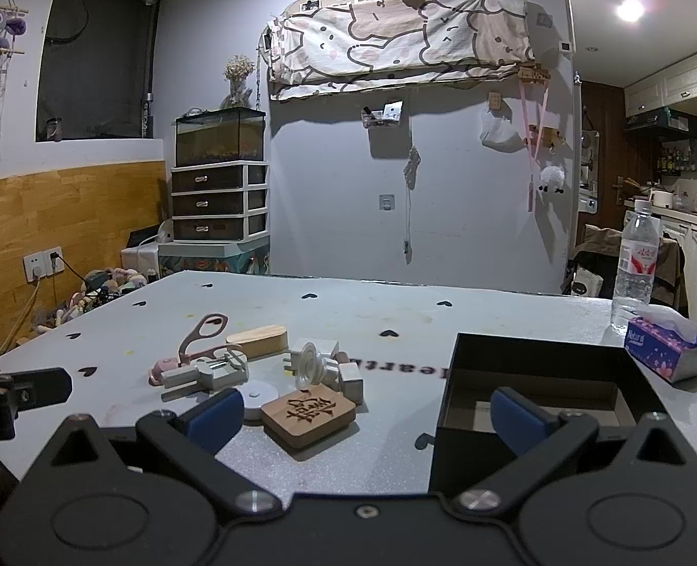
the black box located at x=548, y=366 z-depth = 369 mm
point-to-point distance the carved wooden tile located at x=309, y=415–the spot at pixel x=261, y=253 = 1177 mm
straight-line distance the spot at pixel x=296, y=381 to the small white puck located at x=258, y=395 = 67 mm
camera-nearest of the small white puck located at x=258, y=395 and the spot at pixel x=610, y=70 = the small white puck located at x=258, y=395
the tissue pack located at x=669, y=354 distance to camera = 359 mm
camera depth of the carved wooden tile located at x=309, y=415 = 341 mm
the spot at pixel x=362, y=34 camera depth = 1167 mm
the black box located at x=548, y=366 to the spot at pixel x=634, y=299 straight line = 285 mm
